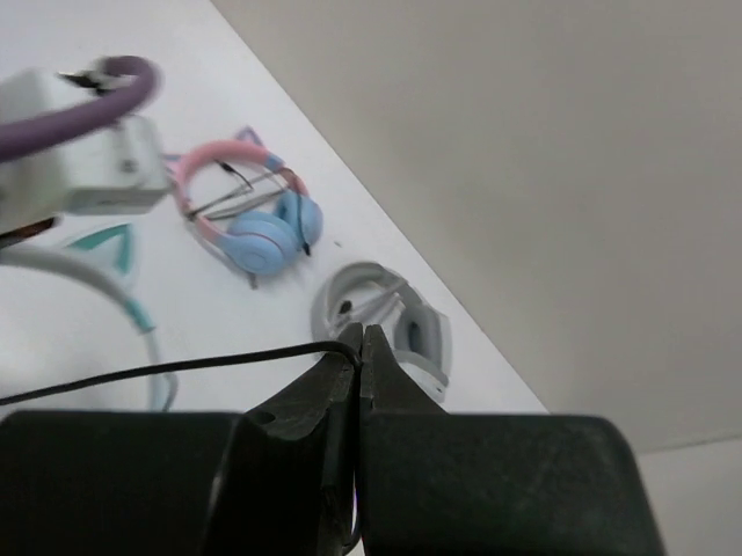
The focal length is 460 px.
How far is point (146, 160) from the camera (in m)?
0.199
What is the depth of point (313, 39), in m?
0.733
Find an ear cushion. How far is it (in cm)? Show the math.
Pixel: (261, 243)
Opposite edges: (236, 218), (284, 266)
Span in the image = √((284 - 236)² + (266 - 218)²) = 68 px
Physical span ≈ 8.4 cm
Depth = focal length · physical span / span in the image = 460 · 8.4 / 68 = 56.8 cm
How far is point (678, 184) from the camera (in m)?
0.558
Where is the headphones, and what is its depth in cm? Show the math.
Pixel: (421, 342)
Opposite edges: (321, 289), (450, 353)
Span in the image = √((450 - 321)² + (353 - 289)²) = 144 px
Physical span ≈ 20.0 cm
Depth = focal length · physical span / span in the image = 460 · 20.0 / 144 = 63.9 cm
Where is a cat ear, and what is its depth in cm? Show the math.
Pixel: (107, 246)
Opposite edges: (96, 266), (122, 223)
Span in the image = √((122 - 96)² + (266 - 223)²) = 50 px
Physical span ≈ 3.5 cm
Depth = focal length · physical span / span in the image = 460 · 3.5 / 50 = 32.2 cm
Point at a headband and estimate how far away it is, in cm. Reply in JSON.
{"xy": [24, 138], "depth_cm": 13.4}
